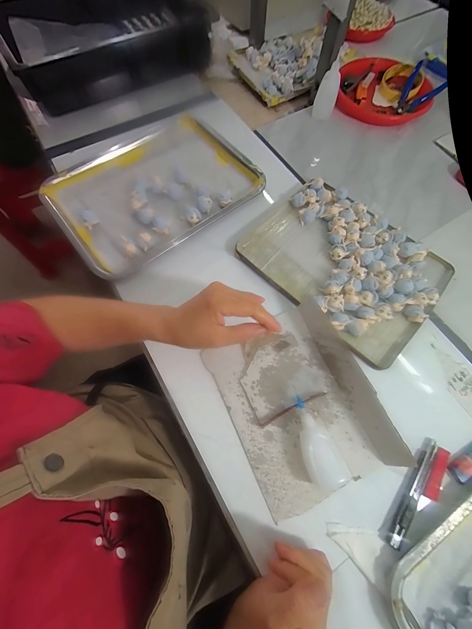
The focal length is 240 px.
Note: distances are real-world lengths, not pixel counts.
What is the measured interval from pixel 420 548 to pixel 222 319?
0.336m

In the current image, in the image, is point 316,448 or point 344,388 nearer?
point 316,448

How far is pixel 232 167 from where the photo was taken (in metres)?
0.491

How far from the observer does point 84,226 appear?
0.421 m

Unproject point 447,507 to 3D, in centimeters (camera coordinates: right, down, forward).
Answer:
(25.0, 22.8, 28.9)

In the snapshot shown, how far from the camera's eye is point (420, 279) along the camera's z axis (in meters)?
0.386

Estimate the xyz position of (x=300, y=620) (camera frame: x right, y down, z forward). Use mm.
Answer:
(54, 257, 206)

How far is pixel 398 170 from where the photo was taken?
516mm

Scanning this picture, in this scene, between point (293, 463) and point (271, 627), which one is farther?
point (293, 463)

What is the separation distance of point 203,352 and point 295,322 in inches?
5.75

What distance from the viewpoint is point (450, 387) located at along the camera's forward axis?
353 mm

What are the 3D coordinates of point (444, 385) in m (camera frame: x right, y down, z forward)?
(0.303, 0.103, 0.356)

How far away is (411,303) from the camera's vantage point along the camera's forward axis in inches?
14.97

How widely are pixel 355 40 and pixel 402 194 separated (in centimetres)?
53.8

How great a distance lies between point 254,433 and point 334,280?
255 mm

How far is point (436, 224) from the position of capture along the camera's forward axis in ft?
1.520

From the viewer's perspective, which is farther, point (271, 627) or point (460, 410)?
point (460, 410)

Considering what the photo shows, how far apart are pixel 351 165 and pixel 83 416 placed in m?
0.628

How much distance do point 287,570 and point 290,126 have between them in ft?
2.444

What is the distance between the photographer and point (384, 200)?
485 millimetres

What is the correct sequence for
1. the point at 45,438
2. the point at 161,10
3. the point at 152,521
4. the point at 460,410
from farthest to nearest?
the point at 161,10
the point at 460,410
the point at 152,521
the point at 45,438

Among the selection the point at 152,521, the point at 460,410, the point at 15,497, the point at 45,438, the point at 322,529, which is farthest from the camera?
the point at 460,410

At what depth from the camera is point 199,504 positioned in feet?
1.274
